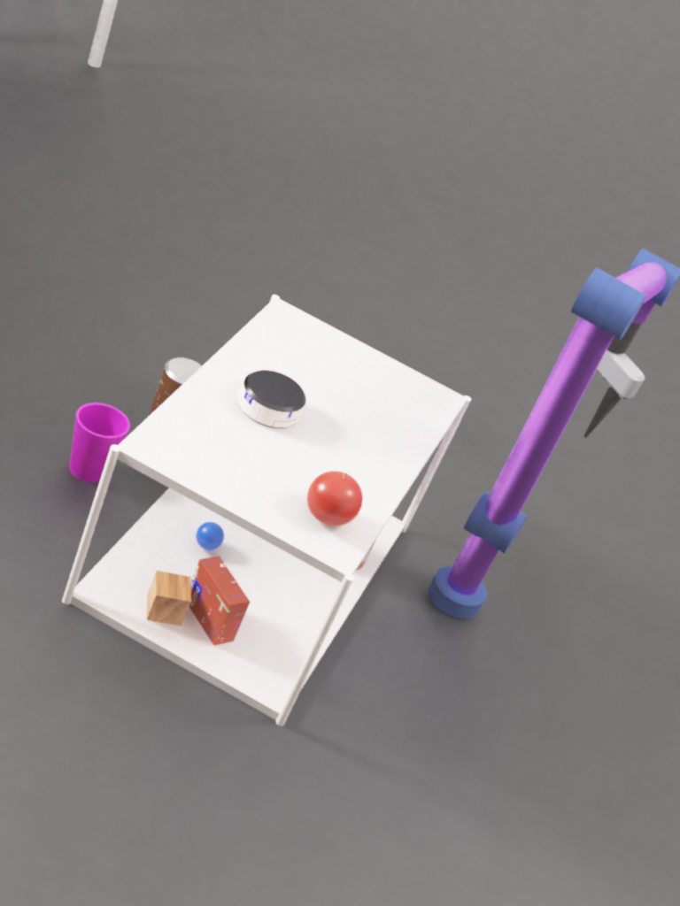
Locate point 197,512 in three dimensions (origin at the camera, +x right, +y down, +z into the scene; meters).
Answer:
(-0.204, 0.085, 2.017)

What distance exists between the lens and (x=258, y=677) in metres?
1.808

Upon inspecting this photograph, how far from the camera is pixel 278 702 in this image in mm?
1785

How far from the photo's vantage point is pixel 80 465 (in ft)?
6.536

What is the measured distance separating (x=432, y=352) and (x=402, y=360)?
0.279 feet

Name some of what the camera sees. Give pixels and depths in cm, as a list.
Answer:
- can (272,399): 179.2 cm
- cube (168,598): 179.8 cm

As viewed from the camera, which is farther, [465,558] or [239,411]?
[465,558]

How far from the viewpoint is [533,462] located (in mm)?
1867

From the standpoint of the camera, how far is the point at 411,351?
102.27 inches

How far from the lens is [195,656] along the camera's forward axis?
1.799 metres

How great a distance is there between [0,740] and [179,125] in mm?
1725

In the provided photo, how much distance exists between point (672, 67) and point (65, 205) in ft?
8.647

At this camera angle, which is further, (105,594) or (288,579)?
(288,579)

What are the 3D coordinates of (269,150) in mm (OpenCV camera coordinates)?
(-152, -653, 3051)

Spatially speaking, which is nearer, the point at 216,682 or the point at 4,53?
the point at 216,682

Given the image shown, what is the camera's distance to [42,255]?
7.958ft

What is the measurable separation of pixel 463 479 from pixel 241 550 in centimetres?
49.7

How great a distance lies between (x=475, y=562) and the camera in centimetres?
200.8
